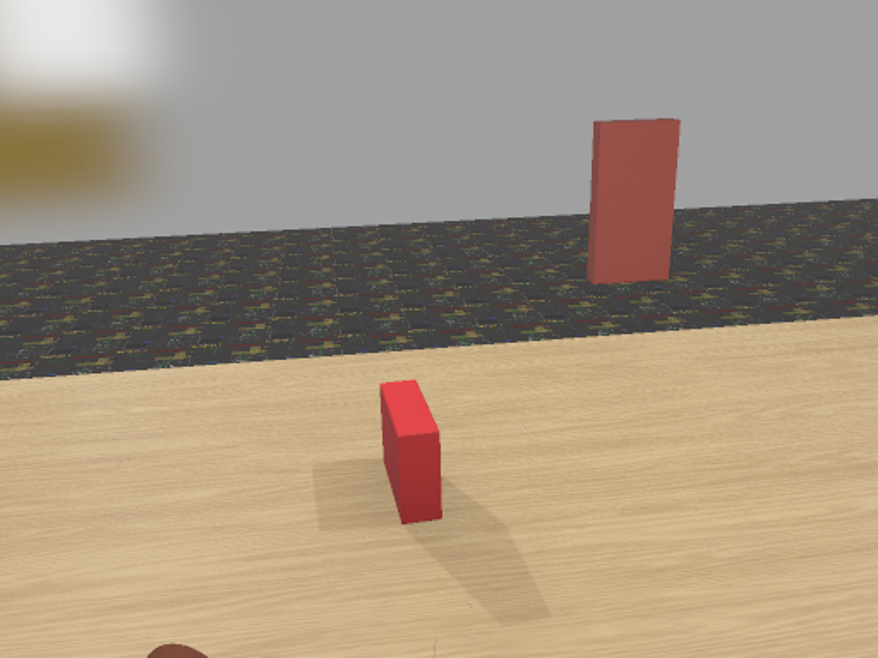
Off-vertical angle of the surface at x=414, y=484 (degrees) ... 0
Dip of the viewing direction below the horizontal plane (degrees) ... 20
